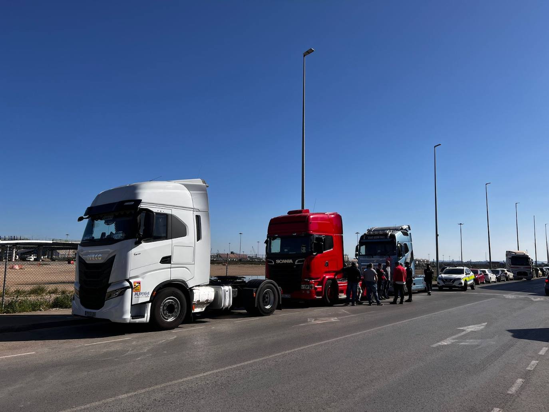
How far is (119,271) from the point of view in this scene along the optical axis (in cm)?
845

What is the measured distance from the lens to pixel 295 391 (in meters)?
4.86

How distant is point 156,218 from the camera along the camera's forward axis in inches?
364

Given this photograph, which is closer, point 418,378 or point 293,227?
point 418,378

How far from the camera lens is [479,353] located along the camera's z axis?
7012 mm

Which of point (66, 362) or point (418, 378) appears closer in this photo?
point (418, 378)

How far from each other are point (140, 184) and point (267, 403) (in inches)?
255

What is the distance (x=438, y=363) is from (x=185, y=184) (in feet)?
23.8

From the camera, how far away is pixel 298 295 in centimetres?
1384

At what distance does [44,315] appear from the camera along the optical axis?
36.1 feet

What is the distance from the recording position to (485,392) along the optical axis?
16.1 ft

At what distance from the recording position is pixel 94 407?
437cm

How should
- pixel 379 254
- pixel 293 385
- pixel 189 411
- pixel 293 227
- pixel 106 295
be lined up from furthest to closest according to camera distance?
pixel 379 254, pixel 293 227, pixel 106 295, pixel 293 385, pixel 189 411

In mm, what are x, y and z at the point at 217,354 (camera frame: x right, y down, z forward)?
(-1010, 2619, 6848)

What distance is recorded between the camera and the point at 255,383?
5.18 m

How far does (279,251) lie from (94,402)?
1037cm

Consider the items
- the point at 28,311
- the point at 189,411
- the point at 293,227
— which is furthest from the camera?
the point at 293,227

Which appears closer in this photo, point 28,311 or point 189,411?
point 189,411

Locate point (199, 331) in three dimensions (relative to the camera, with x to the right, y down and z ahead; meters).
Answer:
(-1.80, 3.02, 9.39)

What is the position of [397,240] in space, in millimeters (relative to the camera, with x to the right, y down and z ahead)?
(6333, 1792, 20031)

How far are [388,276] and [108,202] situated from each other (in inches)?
519

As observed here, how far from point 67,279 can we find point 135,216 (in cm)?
2859

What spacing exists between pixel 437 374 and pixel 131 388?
4.27m
